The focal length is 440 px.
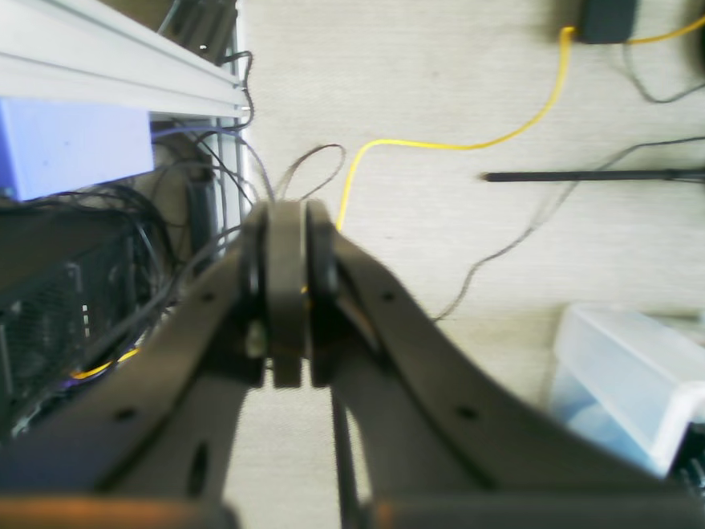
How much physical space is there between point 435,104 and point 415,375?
737 millimetres

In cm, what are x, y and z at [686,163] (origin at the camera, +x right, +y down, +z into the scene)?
(56.3, -17.3, 81.1)

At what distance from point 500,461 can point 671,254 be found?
980 millimetres

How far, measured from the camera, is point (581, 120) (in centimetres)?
77.0

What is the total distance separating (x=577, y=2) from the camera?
71.4 centimetres

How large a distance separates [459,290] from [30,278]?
67.7 centimetres

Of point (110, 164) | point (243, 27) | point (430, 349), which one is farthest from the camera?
point (243, 27)

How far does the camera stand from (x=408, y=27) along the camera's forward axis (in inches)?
27.48

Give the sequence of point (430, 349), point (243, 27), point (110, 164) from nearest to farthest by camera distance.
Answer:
point (430, 349)
point (110, 164)
point (243, 27)

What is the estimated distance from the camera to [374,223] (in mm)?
789

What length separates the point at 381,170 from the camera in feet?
2.50

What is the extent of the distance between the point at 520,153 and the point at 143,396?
0.81m

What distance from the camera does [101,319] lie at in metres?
0.59

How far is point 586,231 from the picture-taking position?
832 millimetres

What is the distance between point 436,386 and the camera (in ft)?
0.21

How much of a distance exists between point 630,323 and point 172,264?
80.4 centimetres

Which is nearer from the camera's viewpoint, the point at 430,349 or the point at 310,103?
the point at 430,349

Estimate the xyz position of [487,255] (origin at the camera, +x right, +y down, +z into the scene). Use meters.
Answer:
(0.238, -0.017, 0.828)

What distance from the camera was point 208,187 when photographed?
2.243 feet

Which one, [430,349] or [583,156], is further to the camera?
[583,156]

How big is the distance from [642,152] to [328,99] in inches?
21.18

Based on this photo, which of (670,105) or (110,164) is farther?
(670,105)

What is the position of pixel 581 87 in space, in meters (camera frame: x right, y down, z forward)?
(0.367, -0.288, 0.753)
